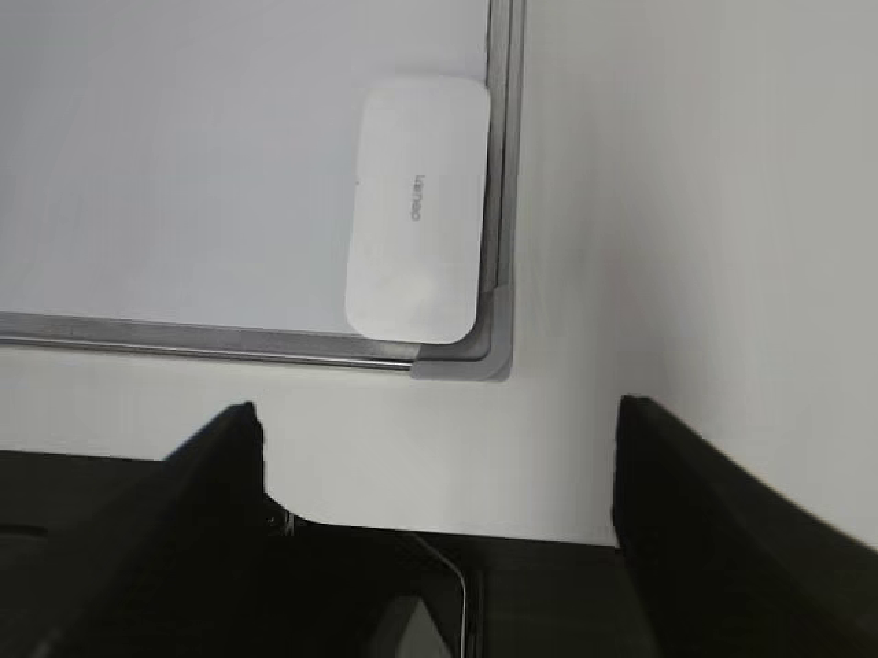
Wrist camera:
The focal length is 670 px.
The distance from the fingertips to the eraser at <420, 209> is 201mm.
